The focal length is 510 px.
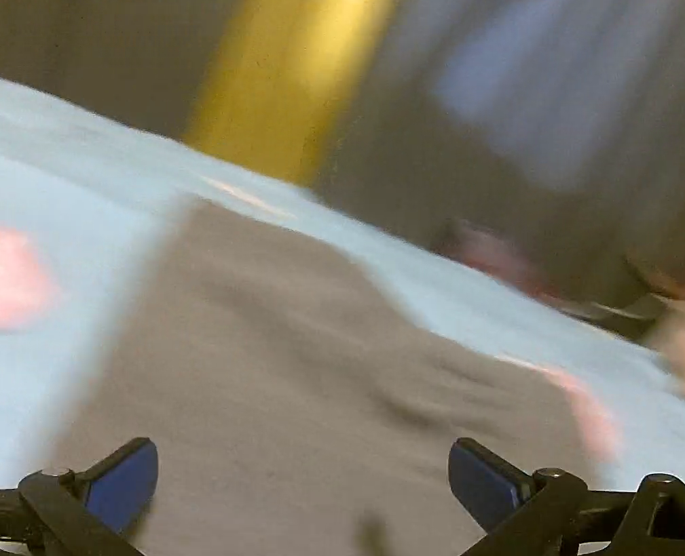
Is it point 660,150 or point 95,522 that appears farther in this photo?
point 660,150

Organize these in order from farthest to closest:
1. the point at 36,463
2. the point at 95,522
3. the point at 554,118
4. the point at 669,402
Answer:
the point at 554,118 > the point at 669,402 > the point at 36,463 > the point at 95,522

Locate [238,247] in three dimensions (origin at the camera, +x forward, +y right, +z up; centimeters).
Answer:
(35.2, -7.2, 2.2)

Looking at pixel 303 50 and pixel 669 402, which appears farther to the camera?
pixel 303 50

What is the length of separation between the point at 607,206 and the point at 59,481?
1.423 meters

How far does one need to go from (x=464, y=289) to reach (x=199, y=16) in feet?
2.515

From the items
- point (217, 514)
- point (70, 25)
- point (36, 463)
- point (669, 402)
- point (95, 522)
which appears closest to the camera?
point (95, 522)

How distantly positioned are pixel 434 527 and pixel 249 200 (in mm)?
304

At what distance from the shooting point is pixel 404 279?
1.519 feet

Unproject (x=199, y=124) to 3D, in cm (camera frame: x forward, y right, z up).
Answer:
(104.8, -30.4, 34.0)

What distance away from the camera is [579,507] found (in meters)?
0.081

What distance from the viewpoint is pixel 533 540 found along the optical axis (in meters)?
0.072

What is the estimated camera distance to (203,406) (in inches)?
9.26

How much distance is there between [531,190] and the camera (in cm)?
123.6

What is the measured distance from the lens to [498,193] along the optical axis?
1.233 m

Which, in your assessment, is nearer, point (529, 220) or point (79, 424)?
point (79, 424)

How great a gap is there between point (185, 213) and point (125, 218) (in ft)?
0.164

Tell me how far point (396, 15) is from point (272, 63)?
0.275 meters

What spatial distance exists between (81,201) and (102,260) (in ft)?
0.205

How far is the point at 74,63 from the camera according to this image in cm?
88.6

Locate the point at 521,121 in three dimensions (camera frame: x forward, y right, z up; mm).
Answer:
(1133, 431, 379)

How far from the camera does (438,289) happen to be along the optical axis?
0.483m

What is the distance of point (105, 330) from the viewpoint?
0.791ft
